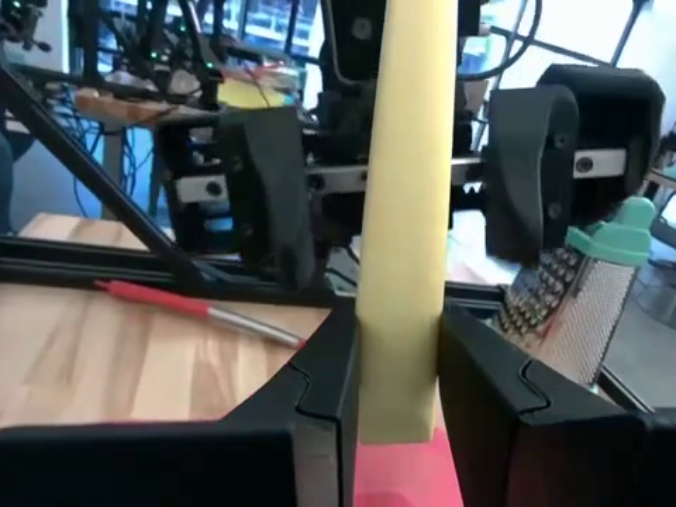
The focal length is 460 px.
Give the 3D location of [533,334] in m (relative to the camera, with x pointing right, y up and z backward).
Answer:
(0.231, -0.096, -0.532)

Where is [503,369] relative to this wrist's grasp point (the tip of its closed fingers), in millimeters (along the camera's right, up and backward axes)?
(10, 0, 36)

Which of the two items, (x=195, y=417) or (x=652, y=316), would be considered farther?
(x=652, y=316)

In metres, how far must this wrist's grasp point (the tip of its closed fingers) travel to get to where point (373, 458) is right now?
0.326

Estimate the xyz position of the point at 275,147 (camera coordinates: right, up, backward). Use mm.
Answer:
(-19, 33, -144)

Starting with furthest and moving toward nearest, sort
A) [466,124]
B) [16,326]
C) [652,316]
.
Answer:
[652,316] > [16,326] > [466,124]

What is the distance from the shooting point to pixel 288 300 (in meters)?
0.587

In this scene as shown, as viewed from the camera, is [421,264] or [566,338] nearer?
[421,264]

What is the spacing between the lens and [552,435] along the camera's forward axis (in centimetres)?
5.4

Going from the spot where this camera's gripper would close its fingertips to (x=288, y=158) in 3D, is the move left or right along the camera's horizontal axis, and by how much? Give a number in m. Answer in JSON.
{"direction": "left", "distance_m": 0.031}

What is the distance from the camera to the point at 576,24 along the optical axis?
4.152 metres

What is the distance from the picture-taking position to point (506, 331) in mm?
583

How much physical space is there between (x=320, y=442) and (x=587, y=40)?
5155mm

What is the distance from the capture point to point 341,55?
183 millimetres

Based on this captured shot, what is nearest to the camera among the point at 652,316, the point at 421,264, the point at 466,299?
the point at 421,264

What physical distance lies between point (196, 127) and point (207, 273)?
399 millimetres

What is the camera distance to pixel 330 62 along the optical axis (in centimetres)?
18.6

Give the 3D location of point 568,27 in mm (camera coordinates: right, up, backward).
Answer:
(2170, 2130, -4183)

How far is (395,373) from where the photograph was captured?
96 millimetres

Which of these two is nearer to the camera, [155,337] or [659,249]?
[155,337]

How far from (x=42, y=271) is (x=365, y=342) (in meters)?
0.533

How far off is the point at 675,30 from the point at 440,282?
5044 millimetres

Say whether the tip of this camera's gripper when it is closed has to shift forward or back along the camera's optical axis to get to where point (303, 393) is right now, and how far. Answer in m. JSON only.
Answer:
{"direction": "back", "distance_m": 0.044}

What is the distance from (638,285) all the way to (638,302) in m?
0.144

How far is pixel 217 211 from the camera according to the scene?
18.9cm

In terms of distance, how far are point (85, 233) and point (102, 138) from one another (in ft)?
3.324

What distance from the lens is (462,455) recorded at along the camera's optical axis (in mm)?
85
